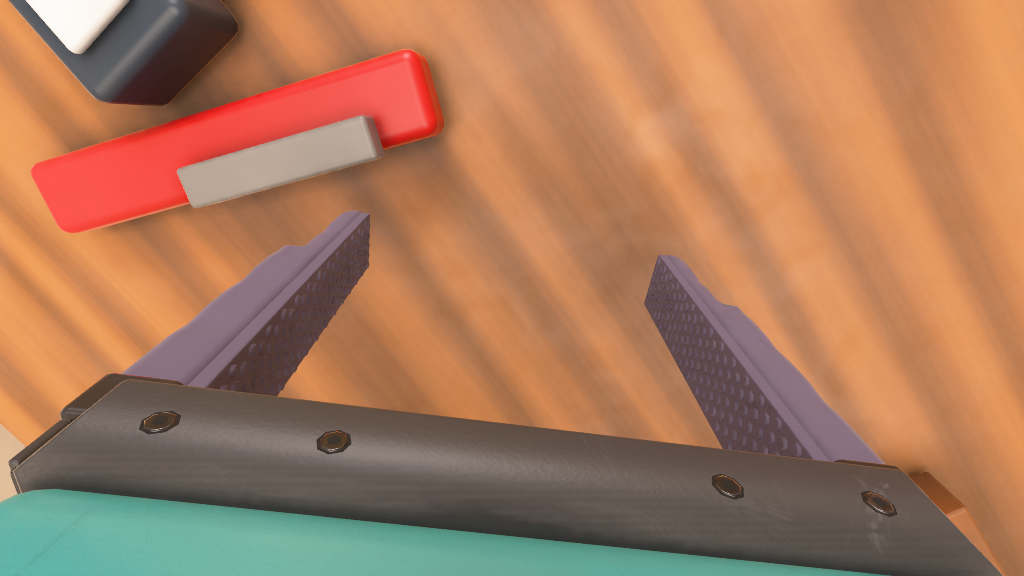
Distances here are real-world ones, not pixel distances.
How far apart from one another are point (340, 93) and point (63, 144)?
0.164 metres

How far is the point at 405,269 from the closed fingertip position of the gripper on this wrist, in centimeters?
7.3

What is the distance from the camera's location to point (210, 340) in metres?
0.104

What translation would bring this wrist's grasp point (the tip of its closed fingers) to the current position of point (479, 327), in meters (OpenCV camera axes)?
(-0.018, 0.033, 0.053)

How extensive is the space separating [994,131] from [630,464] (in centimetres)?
25.1

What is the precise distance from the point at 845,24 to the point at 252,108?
0.831 ft

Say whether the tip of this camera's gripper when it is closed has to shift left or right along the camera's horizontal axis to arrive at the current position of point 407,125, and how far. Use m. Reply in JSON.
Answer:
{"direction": "left", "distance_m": 0.045}

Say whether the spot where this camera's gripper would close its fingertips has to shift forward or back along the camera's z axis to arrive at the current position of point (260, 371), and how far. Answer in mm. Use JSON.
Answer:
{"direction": "back", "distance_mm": 92}

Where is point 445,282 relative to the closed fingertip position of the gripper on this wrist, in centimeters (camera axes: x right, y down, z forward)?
(-3.5, 0.9, 4.7)

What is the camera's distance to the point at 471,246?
0.811ft

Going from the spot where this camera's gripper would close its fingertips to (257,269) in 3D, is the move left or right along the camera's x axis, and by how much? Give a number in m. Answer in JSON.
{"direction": "left", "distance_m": 0.072}

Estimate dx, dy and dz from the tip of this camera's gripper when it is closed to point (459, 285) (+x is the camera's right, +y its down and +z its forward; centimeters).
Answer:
(-2.8, 1.1, 4.6)

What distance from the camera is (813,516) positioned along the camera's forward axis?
71 mm

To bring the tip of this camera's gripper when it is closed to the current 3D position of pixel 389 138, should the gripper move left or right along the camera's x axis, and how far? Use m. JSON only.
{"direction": "left", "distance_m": 0.053}

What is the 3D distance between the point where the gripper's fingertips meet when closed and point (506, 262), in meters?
0.040

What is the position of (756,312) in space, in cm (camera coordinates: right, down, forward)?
(12.2, 1.2, 24.4)

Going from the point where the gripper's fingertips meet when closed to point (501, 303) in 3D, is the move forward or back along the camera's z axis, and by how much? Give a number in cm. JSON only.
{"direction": "forward", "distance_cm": 4.7}

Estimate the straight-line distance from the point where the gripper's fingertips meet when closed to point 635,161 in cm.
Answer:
7.7

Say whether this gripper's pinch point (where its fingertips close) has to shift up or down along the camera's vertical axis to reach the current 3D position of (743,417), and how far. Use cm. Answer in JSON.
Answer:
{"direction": "down", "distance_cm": 4.5}

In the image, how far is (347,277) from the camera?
176 mm
